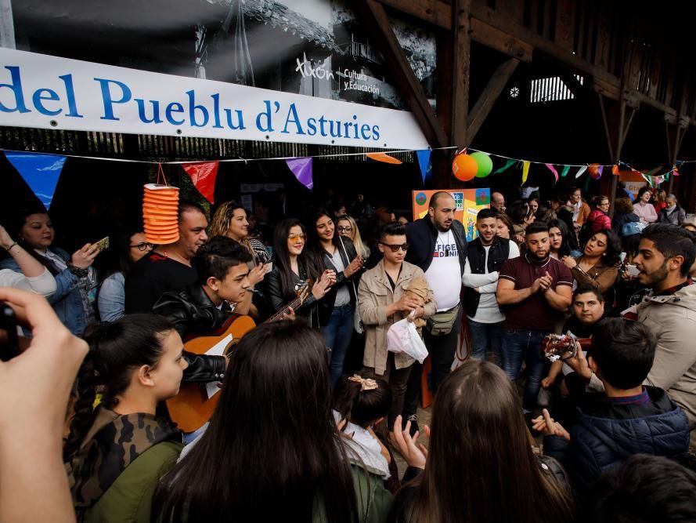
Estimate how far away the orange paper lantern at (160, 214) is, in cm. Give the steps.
Opposite edges: (160, 184), (160, 245)
Actual size ≈ 38.0 cm
Size in pixels = 245 - 184 = 61 px
Focal length ≈ 390 px
Distance from the camera = focal length × actual size / size in pixels = 390 × 38.0 / 61 = 243.0 cm
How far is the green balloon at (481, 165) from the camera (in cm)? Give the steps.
Opposite edges: (481, 151), (481, 178)
Actual size ≈ 32.0 cm
Size in pixels = 178 - 151 = 27 px
Distance from the camera = focal length × actual size / size in pixels = 390 × 32.0 / 27 = 462.2 cm
